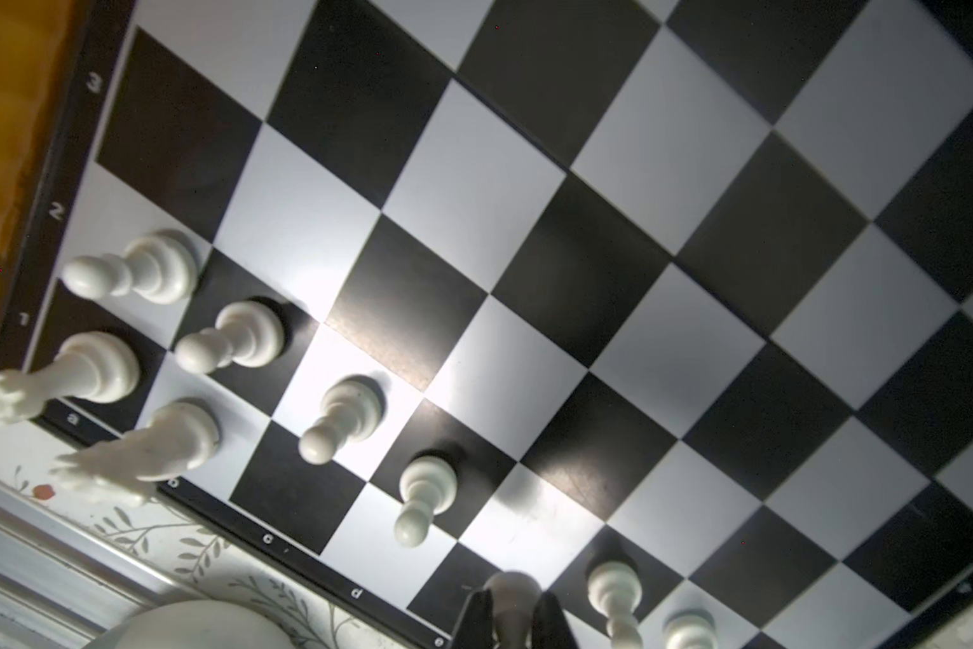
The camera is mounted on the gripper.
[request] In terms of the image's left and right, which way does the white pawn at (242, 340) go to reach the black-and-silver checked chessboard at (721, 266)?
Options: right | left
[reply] right
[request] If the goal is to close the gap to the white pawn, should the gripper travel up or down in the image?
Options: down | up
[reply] up
